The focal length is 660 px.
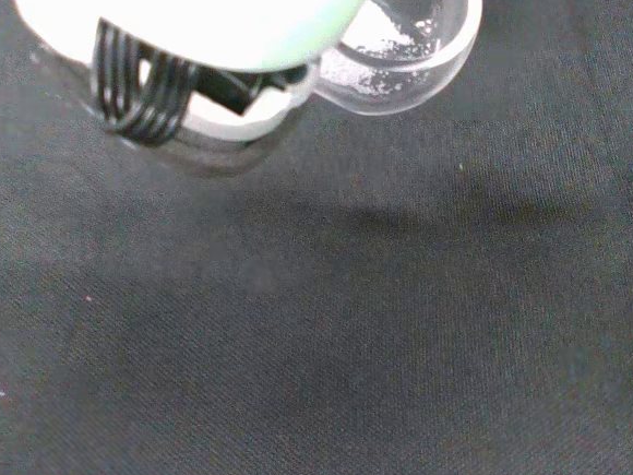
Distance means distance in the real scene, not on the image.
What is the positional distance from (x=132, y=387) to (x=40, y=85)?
99mm

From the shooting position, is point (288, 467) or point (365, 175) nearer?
point (288, 467)

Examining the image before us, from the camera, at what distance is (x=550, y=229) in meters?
0.15

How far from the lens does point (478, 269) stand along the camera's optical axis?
147 millimetres

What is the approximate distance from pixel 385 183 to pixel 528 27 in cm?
7.2

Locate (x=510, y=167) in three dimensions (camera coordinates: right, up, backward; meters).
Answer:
(0.047, 0.017, -0.163)

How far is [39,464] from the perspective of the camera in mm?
126

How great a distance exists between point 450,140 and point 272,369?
0.247 feet

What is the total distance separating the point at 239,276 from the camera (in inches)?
5.85

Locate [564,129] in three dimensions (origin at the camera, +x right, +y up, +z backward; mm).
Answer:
(63, 27, -170)

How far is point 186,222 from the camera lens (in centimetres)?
15.9

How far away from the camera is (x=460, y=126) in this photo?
0.566ft

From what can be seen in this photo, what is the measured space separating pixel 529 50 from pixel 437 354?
0.10 metres

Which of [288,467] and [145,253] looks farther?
[145,253]

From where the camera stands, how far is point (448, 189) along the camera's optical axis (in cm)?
16.0

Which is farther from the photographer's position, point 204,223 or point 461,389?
point 204,223

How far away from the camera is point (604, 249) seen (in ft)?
0.49

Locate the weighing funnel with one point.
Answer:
(402, 44)
